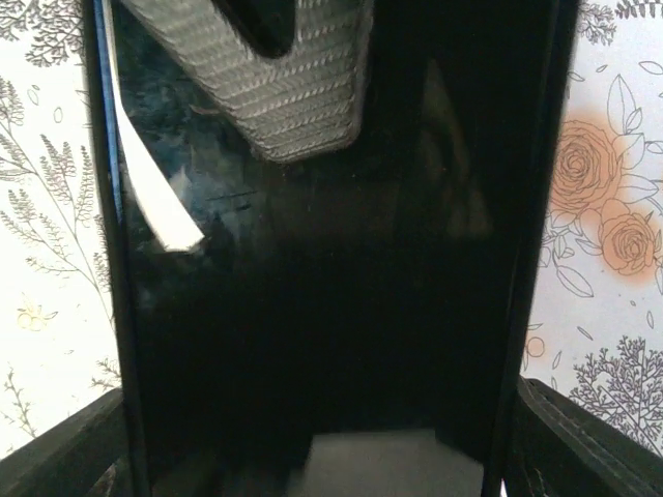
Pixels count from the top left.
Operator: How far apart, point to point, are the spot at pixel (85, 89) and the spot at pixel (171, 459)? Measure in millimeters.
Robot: About 133 millimeters.
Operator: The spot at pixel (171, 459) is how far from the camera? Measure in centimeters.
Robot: About 8.3 centimeters.
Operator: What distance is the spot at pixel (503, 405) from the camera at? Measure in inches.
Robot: About 3.3 inches.
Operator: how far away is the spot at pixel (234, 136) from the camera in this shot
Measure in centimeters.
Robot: About 7.2 centimeters.
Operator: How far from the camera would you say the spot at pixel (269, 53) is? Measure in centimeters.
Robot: About 6.1 centimeters.
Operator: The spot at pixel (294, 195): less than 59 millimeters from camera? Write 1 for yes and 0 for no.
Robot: 0
